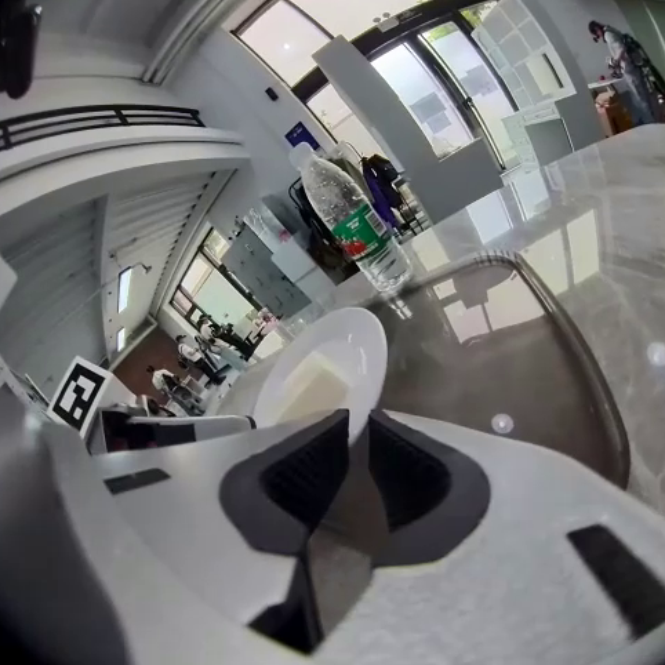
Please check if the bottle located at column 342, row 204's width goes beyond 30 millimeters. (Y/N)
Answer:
Y
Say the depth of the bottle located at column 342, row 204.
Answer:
23.4 centimeters
